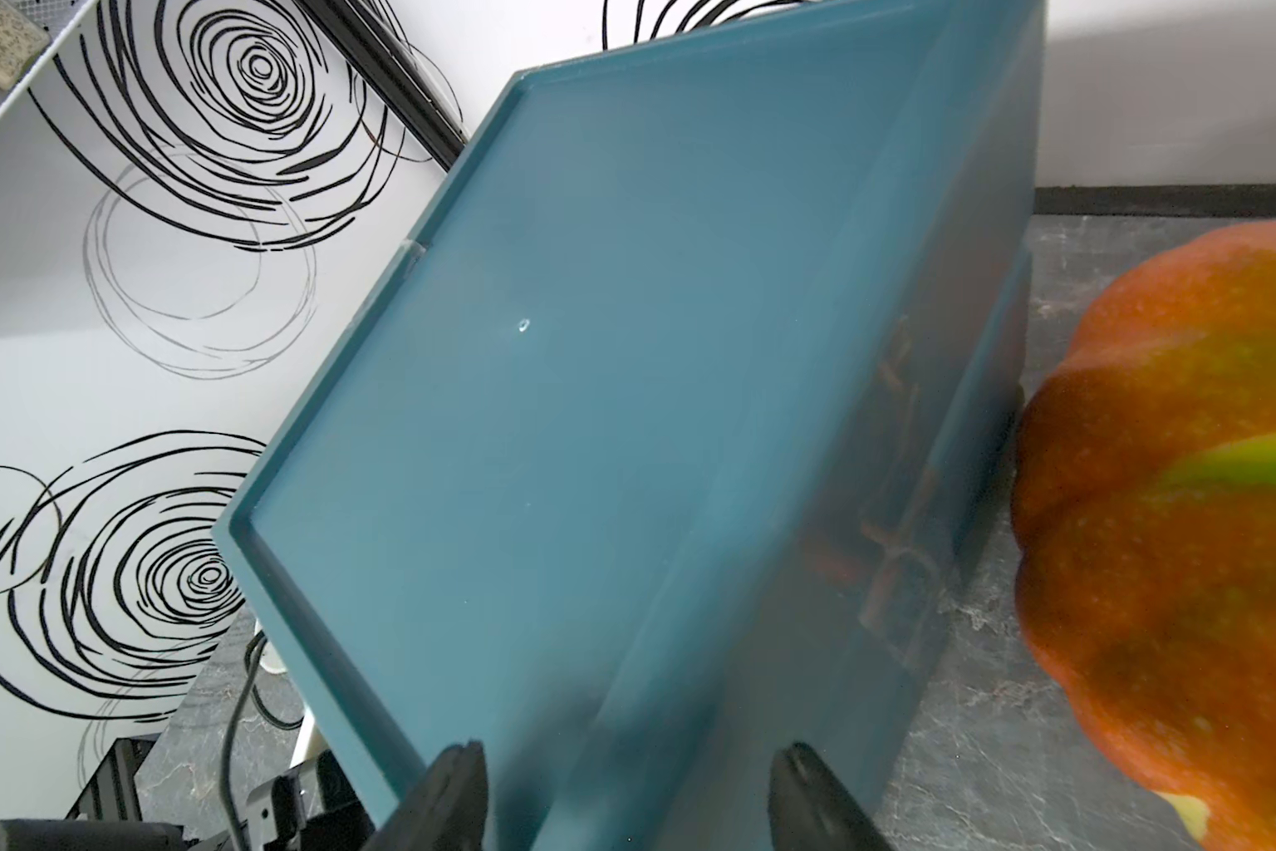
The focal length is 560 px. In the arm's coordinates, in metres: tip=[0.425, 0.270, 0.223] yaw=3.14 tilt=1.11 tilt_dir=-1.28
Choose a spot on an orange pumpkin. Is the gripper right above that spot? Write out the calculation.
Orange pumpkin: pixel (1228, 482)
Going straight down, the gripper lands at: (631, 770)
Error right in the image ≈ 0.122 m
Error up in the image ≈ 0.062 m
Image right, in the arm's axes = (cos(yaw), sin(yaw)) = (cos(3.14), sin(3.14)) = (-1.000, 0.002)
Image up, in the arm's axes = (-sin(yaw), cos(yaw)) = (-0.002, -1.000)
Move = error right × image right + error up × image up = 0.122 × (-1.000, 0.002) + 0.062 × (-0.002, -1.000) = (-0.122, -0.062) m
Target = tip + move = (0.425, 0.270) + (-0.122, -0.062) = (0.303, 0.208) m
Length of the move = √((-0.122)² + (-0.062)²) = 0.137 m
Lined up (within 0.02 m)? 0.137 ≥ 0.02, so no
